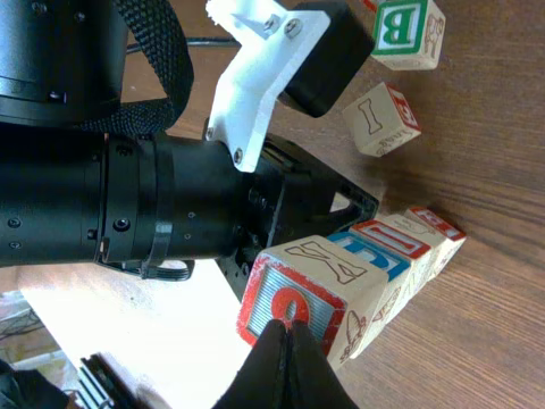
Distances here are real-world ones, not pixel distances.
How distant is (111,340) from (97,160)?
0.429 metres

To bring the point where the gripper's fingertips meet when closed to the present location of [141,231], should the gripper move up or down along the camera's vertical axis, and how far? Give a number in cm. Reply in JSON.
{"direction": "up", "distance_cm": 2.4}

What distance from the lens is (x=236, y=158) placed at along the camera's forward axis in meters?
0.163

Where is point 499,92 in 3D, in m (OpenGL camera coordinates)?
(0.124, 0.061, -0.194)

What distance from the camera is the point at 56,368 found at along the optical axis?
93.05 inches

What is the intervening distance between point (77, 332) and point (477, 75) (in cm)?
60.3

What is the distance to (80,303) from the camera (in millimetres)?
552

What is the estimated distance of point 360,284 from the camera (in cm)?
10.8

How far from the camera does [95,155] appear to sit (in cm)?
13.8

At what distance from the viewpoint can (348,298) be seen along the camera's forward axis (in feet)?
0.320

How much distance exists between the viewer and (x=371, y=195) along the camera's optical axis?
225mm

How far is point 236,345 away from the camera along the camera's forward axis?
33.4 cm

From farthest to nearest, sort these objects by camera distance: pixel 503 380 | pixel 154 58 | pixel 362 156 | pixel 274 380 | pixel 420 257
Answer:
1. pixel 362 156
2. pixel 503 380
3. pixel 420 257
4. pixel 154 58
5. pixel 274 380

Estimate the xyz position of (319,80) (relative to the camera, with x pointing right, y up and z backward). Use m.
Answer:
(0.020, 0.051, -0.151)

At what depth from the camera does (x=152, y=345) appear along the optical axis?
1.395ft

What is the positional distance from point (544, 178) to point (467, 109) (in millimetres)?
55

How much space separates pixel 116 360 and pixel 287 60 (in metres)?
0.474

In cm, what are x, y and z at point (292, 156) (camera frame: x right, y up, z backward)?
(0.9, 2.1, -16.2)

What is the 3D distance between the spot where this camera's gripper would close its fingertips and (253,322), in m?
0.018

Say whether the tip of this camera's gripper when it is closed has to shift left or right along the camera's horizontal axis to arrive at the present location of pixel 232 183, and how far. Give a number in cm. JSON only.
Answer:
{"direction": "left", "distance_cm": 2.1}

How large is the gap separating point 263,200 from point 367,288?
0.202 ft

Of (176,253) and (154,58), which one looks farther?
(176,253)

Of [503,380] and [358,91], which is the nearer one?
[503,380]

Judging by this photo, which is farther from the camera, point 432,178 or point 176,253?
point 432,178

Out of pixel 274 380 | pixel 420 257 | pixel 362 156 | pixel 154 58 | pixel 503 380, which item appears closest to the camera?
pixel 274 380

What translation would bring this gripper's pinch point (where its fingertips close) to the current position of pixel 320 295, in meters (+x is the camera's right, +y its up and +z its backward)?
(0.009, 0.010, -0.004)

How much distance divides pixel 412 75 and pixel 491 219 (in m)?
0.099
